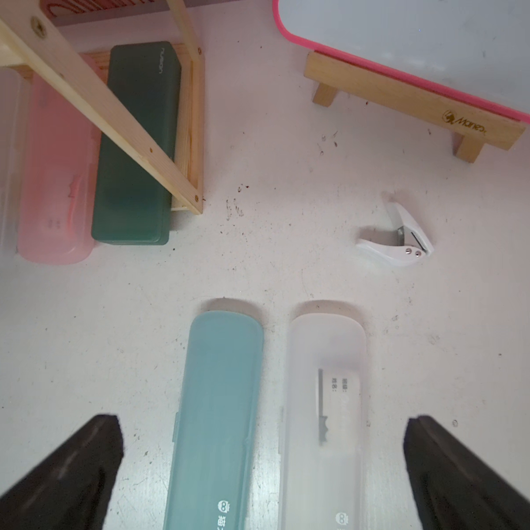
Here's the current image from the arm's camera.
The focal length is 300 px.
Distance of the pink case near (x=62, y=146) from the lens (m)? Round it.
0.31 meters.
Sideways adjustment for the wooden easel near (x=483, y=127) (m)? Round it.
0.18 meters to the right.
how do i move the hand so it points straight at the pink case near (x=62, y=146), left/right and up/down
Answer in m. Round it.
0.22 meters to the left; 0.05 meters up.
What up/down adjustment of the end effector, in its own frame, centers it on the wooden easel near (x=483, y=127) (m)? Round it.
0.07 meters up.
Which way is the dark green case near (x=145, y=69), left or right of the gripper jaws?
Left.
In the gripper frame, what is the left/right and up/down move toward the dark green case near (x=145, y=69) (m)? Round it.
0.13 meters to the left; 0.12 meters up.
